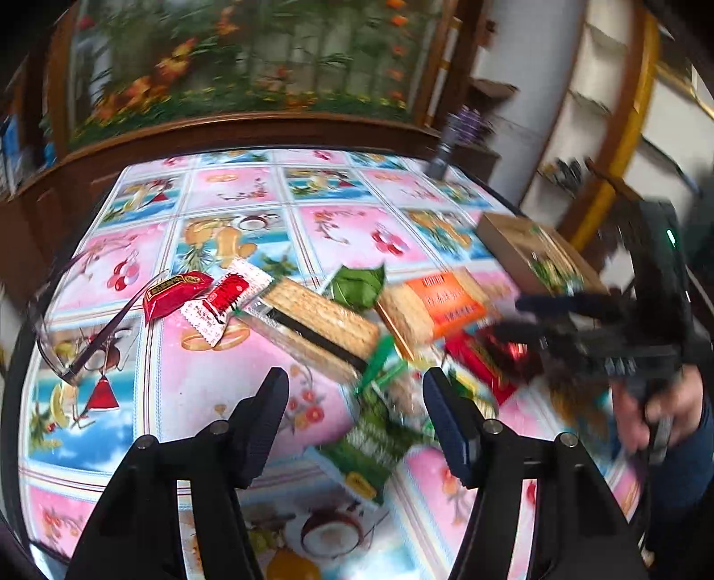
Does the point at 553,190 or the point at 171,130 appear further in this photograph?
the point at 553,190

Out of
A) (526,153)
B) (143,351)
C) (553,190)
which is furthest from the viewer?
(526,153)

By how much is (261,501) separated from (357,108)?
145.3 centimetres

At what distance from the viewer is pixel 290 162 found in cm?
43.3

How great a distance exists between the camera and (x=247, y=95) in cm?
86.6

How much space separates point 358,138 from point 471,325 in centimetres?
126.7

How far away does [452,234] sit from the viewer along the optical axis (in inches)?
14.26

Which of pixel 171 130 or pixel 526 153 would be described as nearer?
pixel 171 130

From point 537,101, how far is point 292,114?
142.3 centimetres

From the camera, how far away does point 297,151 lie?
46.9 centimetres

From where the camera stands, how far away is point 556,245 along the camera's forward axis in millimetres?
314

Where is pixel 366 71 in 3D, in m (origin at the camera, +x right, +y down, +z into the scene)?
(0.052, -1.137, 1.008)

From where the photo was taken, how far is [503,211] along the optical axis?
0.506 metres

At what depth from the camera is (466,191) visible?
0.533m

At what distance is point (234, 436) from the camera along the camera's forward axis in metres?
0.070

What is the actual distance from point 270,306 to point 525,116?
1865 millimetres

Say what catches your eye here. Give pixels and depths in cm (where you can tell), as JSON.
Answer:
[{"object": "clear cracker packet", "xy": [321, 326]}, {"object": "green cracker packet", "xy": [379, 428], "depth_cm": 13.2}, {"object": "green leaf packet", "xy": [357, 286], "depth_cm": 20.9}]

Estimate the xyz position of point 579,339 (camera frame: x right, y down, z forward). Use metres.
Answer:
(0.124, 0.022, 0.114)
